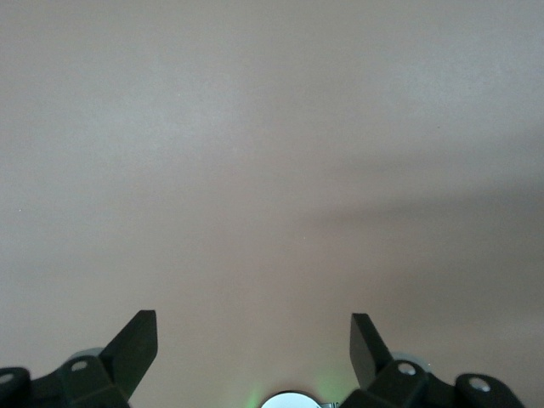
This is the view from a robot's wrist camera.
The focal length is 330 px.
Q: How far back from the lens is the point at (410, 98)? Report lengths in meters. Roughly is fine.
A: Somewhere near 0.57 meters.
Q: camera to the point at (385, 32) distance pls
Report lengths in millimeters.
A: That's 551 millimeters.
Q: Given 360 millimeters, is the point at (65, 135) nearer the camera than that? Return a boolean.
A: false
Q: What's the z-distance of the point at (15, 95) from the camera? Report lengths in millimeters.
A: Estimated at 584 millimeters.
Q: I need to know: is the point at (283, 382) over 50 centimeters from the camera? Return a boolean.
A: true
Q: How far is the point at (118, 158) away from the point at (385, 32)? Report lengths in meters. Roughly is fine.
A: My estimate is 0.52 meters.
